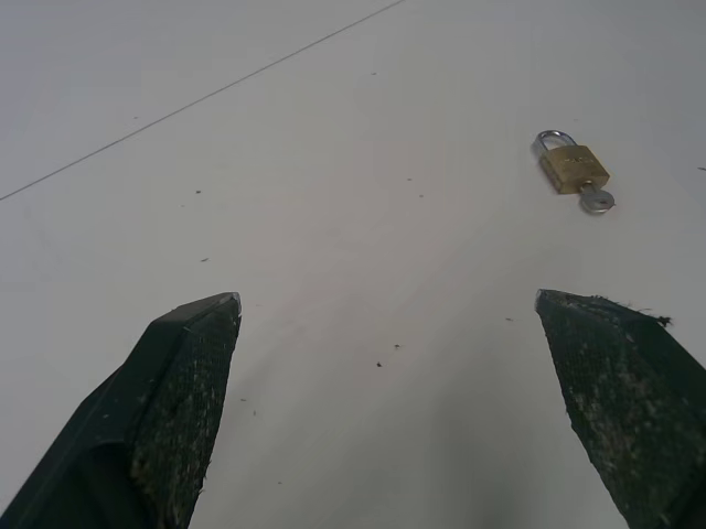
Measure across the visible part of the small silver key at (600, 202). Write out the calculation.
Actual size ≈ 1.4 cm
Endpoints: (581, 195), (611, 207)
Size in the image = √((611 − 581)² + (207 − 195)²) = 32 px
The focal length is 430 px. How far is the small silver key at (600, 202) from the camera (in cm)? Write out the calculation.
Distance from the camera = focal length × actual size / size in the image = 430 × 1.4 / 32 = 18.8 cm
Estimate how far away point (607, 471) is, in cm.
7.5
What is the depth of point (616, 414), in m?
0.072
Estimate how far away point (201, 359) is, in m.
0.077
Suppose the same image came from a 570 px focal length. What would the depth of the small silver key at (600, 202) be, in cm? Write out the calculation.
Distance from the camera = focal length × actual size / size in the image = 570 × 1.4 / 32 = 24.9 cm
